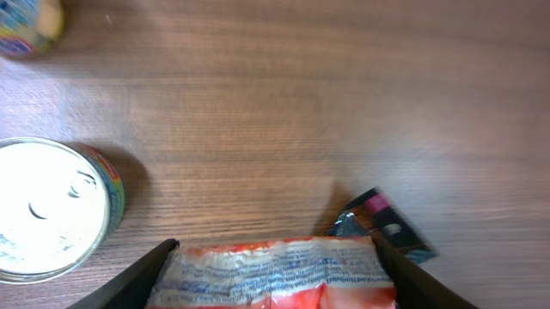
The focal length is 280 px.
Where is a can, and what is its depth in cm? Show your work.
Pixel: (62, 193)
Endpoints: (62, 144), (62, 274)
Apparent span = 274 − 144 = 130 px
Actual span ≈ 6.9 cm
Depth = focal length × actual span / apparent span = 280 × 6.9 / 130 = 14.9 cm
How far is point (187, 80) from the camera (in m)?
0.19
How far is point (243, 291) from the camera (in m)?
0.07
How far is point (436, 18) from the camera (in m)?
0.23
